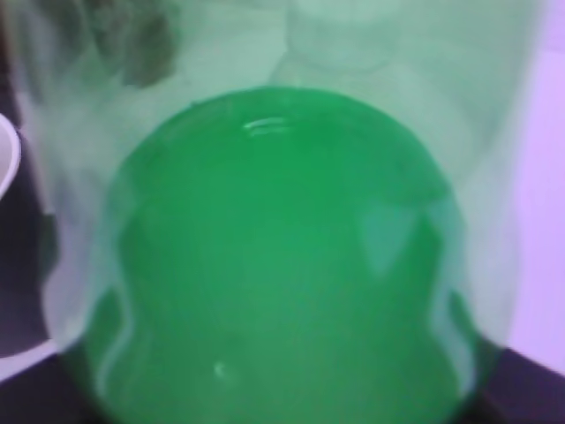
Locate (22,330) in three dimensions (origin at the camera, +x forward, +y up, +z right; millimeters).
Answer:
(158, -49, -95)

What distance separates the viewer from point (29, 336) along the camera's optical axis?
162mm

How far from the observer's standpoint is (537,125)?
0.233 m

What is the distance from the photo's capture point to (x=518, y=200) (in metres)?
0.205

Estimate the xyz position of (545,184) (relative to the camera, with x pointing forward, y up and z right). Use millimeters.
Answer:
(210, 6, 125)

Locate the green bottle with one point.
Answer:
(283,265)

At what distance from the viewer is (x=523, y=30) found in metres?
0.283

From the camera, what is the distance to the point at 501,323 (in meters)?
0.171

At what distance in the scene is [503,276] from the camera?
184 millimetres

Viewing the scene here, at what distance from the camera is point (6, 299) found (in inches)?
5.69

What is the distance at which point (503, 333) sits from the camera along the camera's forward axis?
168mm

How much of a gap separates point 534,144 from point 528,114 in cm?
2.4

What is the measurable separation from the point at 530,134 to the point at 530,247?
2.83 inches
